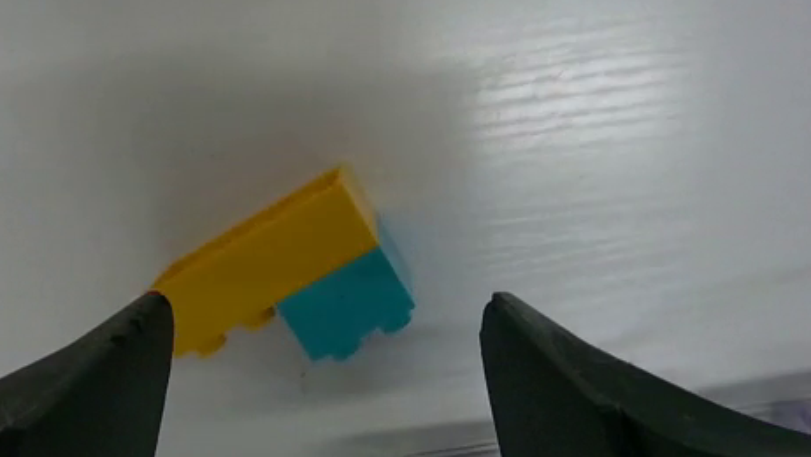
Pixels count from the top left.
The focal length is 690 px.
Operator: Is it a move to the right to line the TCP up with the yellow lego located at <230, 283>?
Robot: No
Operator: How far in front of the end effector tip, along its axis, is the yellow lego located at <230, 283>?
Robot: Roughly 2.2 centimeters
